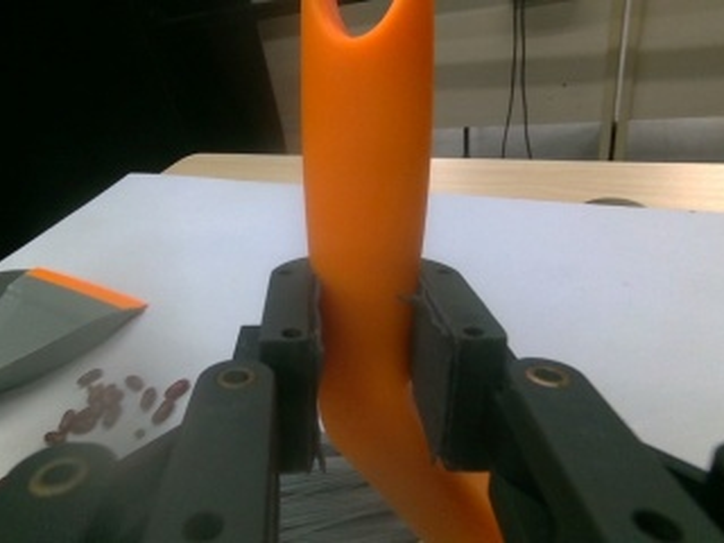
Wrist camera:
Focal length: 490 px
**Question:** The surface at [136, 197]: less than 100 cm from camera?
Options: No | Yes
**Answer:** Yes

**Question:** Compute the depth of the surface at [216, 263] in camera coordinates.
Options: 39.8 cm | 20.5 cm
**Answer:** 39.8 cm

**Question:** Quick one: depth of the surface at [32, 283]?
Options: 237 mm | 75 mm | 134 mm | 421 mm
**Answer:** 421 mm

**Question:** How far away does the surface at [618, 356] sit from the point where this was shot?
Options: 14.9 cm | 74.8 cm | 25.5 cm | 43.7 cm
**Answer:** 25.5 cm

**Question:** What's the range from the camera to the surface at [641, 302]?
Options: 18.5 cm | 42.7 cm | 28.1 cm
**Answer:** 28.1 cm

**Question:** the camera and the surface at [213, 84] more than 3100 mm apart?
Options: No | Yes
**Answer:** No

